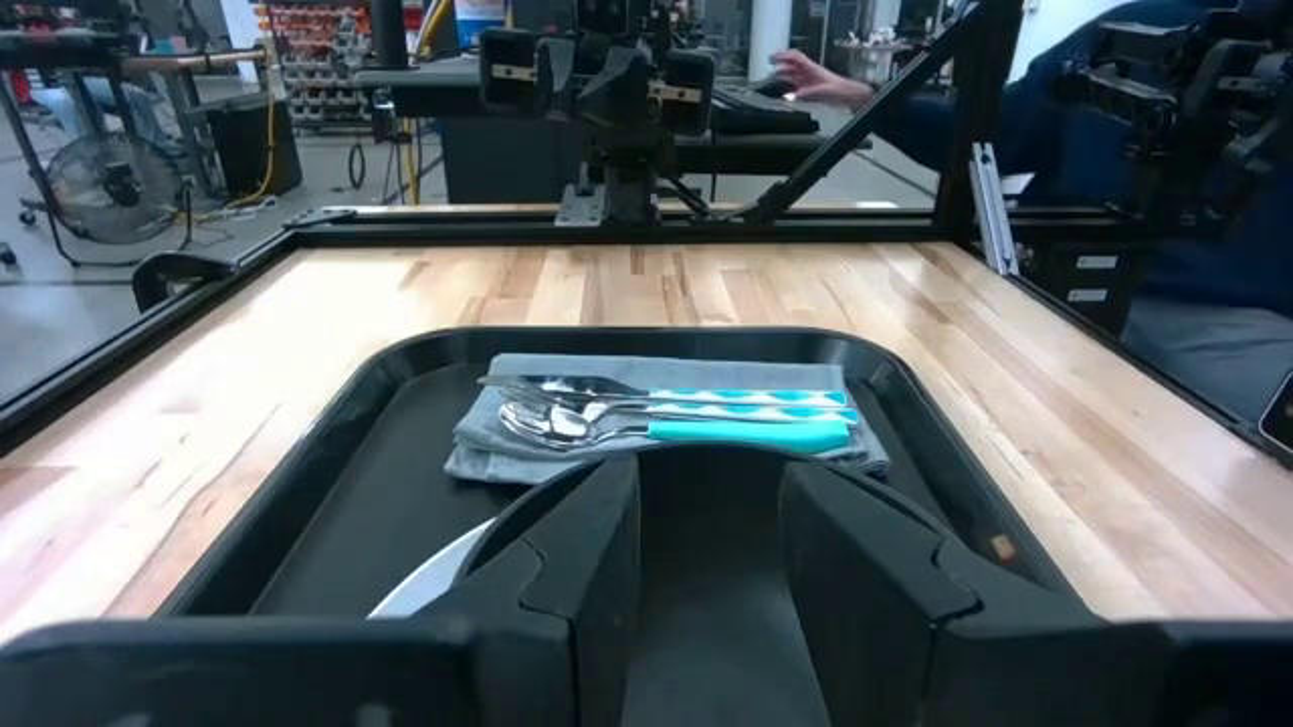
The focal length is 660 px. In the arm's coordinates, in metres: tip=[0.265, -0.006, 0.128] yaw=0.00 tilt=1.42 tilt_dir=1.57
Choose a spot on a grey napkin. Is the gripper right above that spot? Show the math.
Grey napkin: pixel (485, 437)
Spot straight below the gripper: below the picture
Error right in the picture ~ -0.102 m
Error up in the picture ~ 0.212 m
Picture right, in the arm's axes = (cos(yaw), sin(yaw)) = (cos(0.00), sin(0.00)) = (1.000, 0.000)
Picture up, in the arm's axes = (-sin(yaw), cos(yaw)) = (0.000, 1.000)
Move = error right * picture right + error up * picture up = -0.102 * (1.000, 0.000) + 0.212 * (0.000, 1.000) = (-0.102, 0.212) m
New position = tip + move = (0.265, -0.006) + (-0.102, 0.212) = (0.163, 0.206) m
Length of the move = sqrt((-0.102)**2 + 0.212**2) = 0.235 m
Lined up (within 0.02 m)? 0.235 >= 0.02, so no
